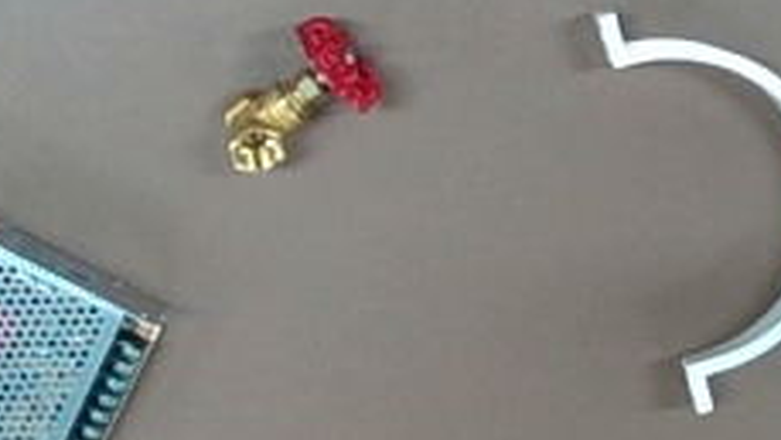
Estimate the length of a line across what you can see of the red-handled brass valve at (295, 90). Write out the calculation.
Real size ≈ 7.2 cm
Edge pixels: (228, 131), (357, 53)
Size in pixels = sqrt((357 - 228)^2 + (131 - 53)^2) = 151 px
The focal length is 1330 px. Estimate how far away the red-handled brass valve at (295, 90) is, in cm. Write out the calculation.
Depth = focal length * real size / size in pixels = 1330 * 7.2 / 151 = 63.4 cm
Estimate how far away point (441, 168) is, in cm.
64.5
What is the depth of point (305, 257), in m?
0.655
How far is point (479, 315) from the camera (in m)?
0.657
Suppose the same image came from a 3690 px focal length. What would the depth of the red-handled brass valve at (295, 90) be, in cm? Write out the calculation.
Depth = focal length * real size / size in pixels = 3690 * 7.2 / 151 = 175.9 cm
